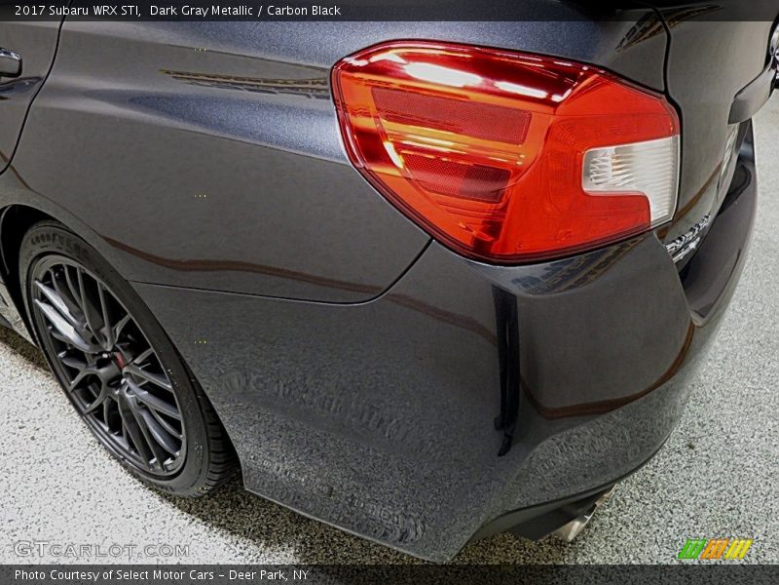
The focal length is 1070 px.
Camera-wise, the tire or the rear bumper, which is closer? the rear bumper
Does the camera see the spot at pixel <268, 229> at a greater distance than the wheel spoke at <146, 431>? no
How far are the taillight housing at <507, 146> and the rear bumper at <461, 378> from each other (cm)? 29 cm
